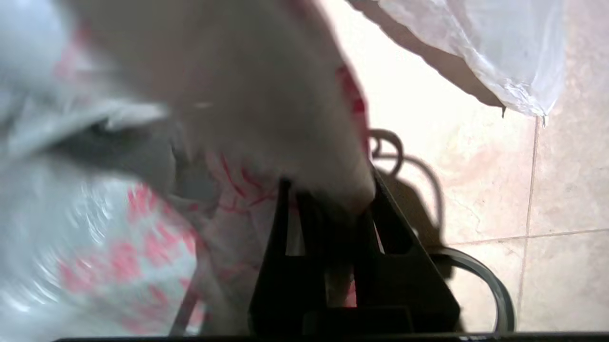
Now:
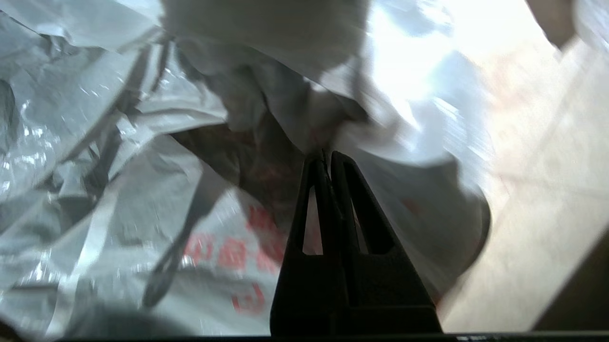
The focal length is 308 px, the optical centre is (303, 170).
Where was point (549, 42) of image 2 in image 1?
[485, 104]
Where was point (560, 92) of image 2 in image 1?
[523, 145]
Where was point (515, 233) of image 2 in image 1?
[548, 292]
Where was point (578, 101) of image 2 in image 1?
[548, 147]
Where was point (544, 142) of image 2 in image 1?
[531, 195]
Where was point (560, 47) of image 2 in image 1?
[501, 105]
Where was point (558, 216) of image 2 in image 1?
[591, 262]
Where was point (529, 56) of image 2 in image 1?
[472, 125]
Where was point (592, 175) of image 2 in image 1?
[607, 210]
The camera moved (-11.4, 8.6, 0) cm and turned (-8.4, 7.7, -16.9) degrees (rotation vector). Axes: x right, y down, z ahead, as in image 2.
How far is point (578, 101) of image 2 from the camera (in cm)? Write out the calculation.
In image 1: (548, 147)
Lens distortion: small
With the camera's turn undone = (548, 147) rotated by (8.4, -7.7, 16.9) degrees = (491, 167)
Parallax in x = 491 − 578 = -87 px
Pixels from centre = 491 − 303 = 188 px
Depth = (focal length × move right − pixels from centre × move ahead) / parallax = (308 × (-11.4) − 188 × 0) / (-87) = (-3511.2 − 0) / (-87) = -3511.2 / (-87) = 40.4 cm
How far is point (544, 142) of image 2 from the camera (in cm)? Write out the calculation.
In image 1: (531, 195)
Lens distortion: small
With the camera's turn undone = (531, 195) rotated by (8.4, -7.7, 16.9) degrees = (461, 204)
Parallax in x = 461 − 544 = -83 px
Pixels from centre = 461 − 303 = 158 px
Depth = (focal length × move right − pixels from centre × move ahead) / parallax = (308 × (-11.4) − 158 × 0) / (-83) = (-3511.2 − 0) / (-83) = -3511.2 / (-83) = 42.3 cm
